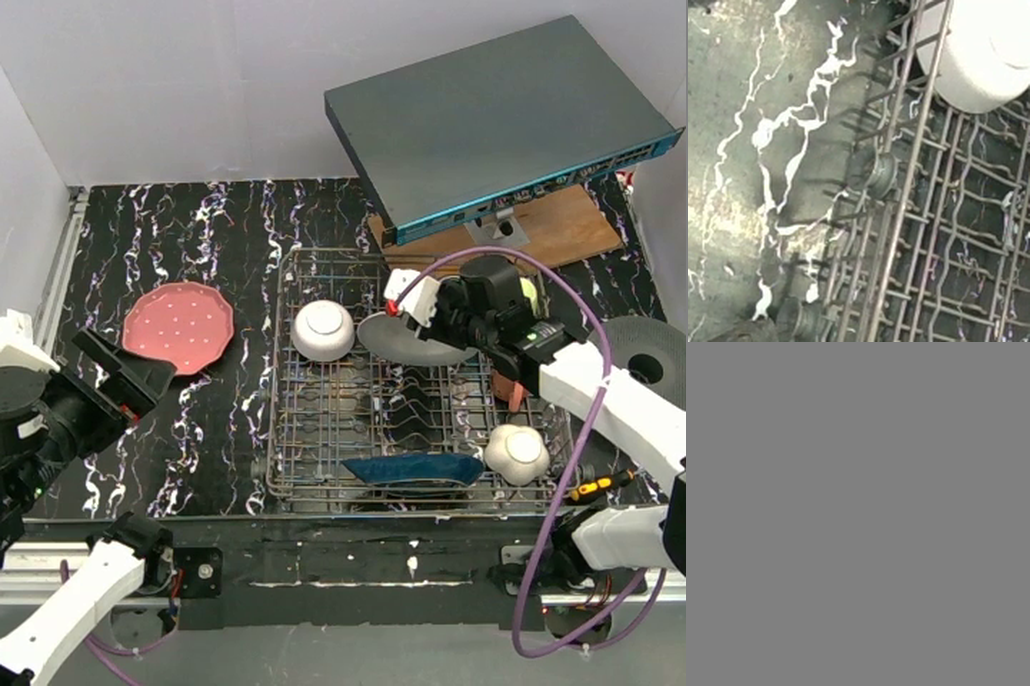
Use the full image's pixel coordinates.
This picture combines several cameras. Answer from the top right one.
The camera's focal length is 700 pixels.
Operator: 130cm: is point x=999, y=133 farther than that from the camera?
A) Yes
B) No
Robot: B) No
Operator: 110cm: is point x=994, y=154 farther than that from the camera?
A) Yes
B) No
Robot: B) No
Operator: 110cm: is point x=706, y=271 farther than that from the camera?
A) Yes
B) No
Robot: B) No
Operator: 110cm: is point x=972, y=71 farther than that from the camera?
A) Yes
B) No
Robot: B) No
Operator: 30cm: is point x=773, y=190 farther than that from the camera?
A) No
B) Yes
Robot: B) Yes
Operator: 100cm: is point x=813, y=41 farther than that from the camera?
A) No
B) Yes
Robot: A) No
